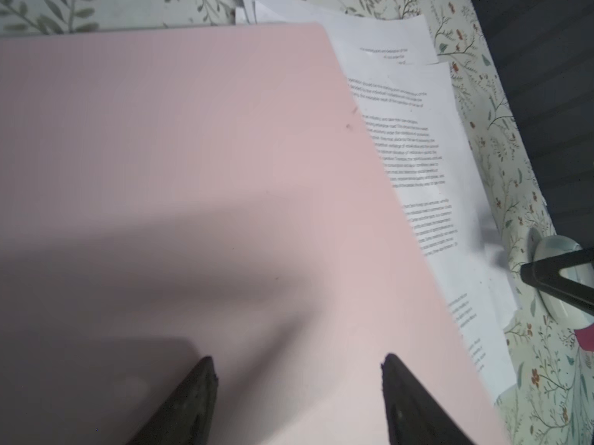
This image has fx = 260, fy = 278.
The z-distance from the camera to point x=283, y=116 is 147 millimetres.
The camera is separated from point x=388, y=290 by 160 millimetres.
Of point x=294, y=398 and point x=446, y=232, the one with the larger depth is point x=446, y=232.
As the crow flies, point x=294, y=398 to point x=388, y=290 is 79 millimetres.
